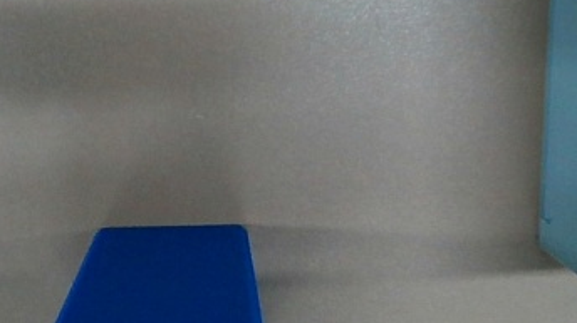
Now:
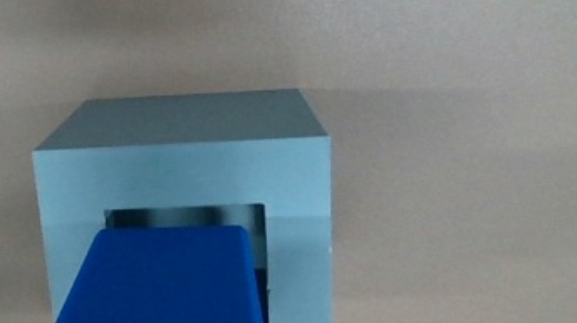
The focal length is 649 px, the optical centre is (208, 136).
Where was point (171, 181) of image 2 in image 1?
out of view
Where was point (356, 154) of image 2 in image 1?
out of view
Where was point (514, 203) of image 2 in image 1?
out of view
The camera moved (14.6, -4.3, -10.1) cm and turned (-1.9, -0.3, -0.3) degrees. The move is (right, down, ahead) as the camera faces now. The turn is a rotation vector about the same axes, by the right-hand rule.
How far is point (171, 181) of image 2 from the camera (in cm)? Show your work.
In image 1: out of view, so can't triangulate
Depth by eye ≈ 19.9 cm
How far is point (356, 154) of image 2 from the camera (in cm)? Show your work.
In image 1: out of view, so can't triangulate
Depth by eye ≈ 27.9 cm
